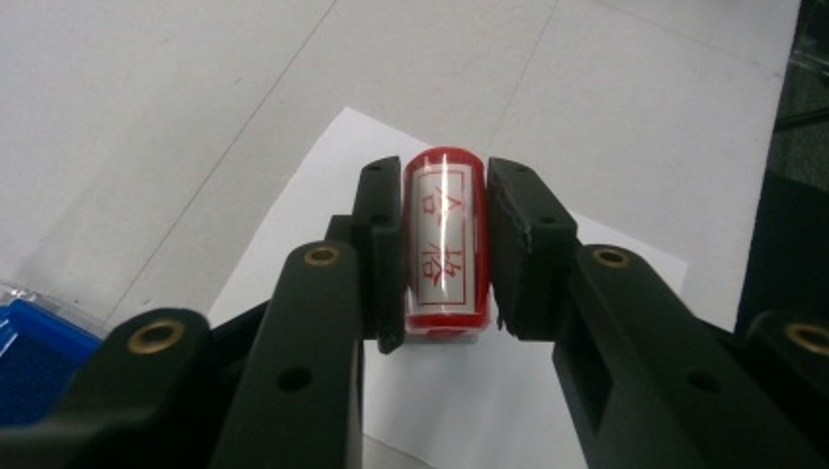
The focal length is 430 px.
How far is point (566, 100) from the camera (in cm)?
18.2
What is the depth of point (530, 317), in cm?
9.0
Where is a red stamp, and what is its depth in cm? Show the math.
Pixel: (446, 239)
Edge pixels: (444, 147), (447, 338)
Size in the image = √((447 − 444)² + (338 − 147)²) = 191 px
Physical size ≈ 4.8 cm
Distance from the camera = focal length × physical size ÷ size in the image = 430 × 4.8 ÷ 191 = 10.8 cm
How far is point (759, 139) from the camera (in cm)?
18.0
